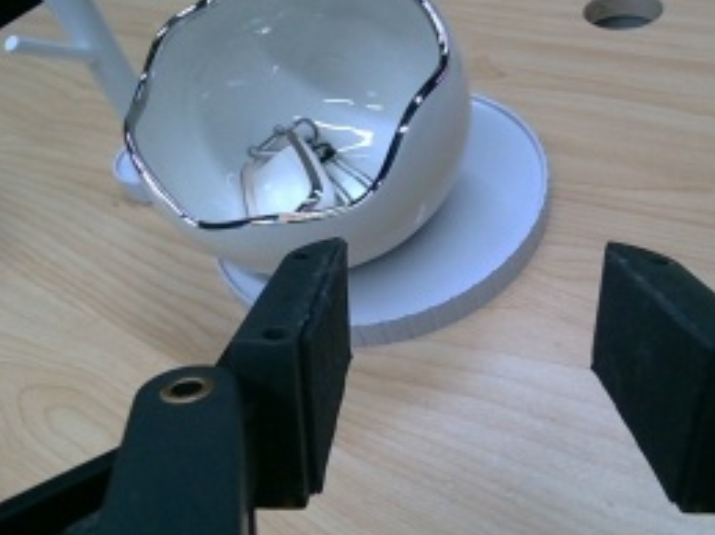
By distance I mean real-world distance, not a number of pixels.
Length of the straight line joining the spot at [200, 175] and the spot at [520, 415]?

6.9 inches.

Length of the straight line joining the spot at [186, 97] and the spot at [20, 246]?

6.3 inches.

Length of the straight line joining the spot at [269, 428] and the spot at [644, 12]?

16.3 inches.

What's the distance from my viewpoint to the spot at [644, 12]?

15.0 inches.

